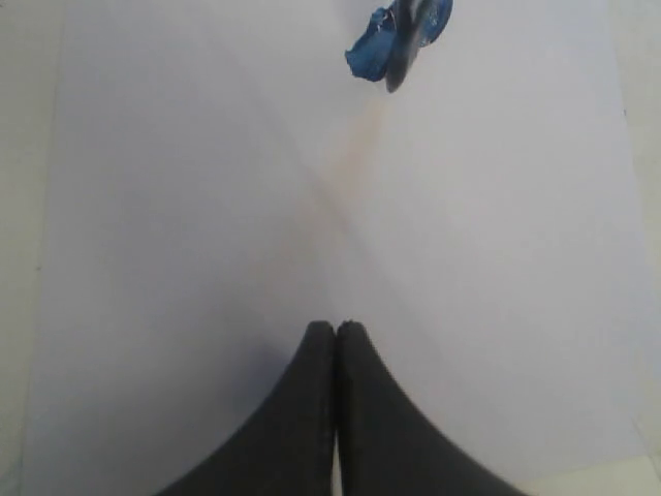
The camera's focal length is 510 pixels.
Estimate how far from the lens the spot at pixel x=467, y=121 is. around 18.6 cm
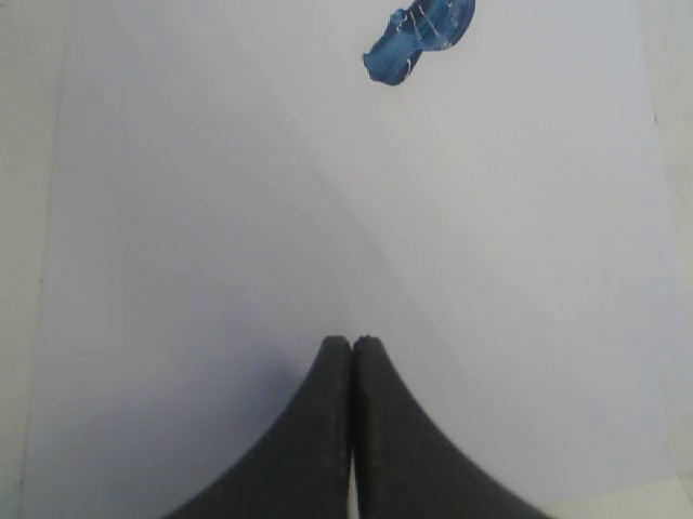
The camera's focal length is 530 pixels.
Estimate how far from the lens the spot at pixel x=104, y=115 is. around 12.6 cm
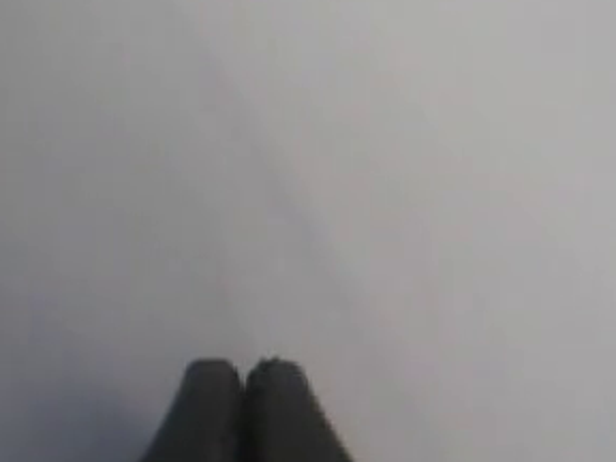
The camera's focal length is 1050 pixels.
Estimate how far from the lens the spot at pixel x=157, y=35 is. around 14.7 cm
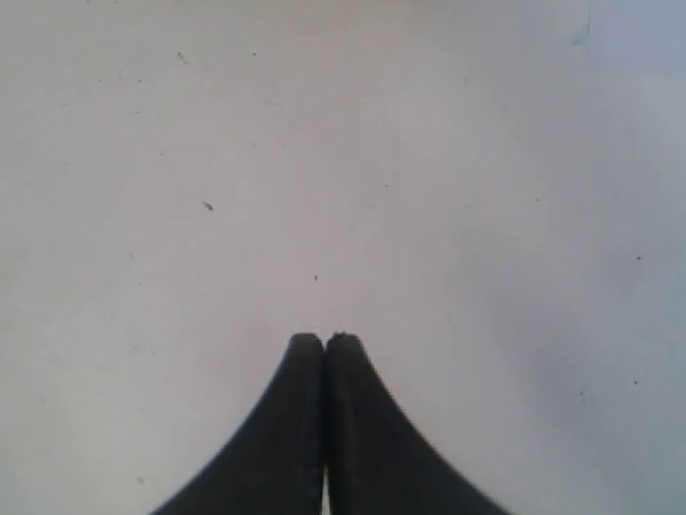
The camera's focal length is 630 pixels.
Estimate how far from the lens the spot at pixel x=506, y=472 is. around 25.9 cm
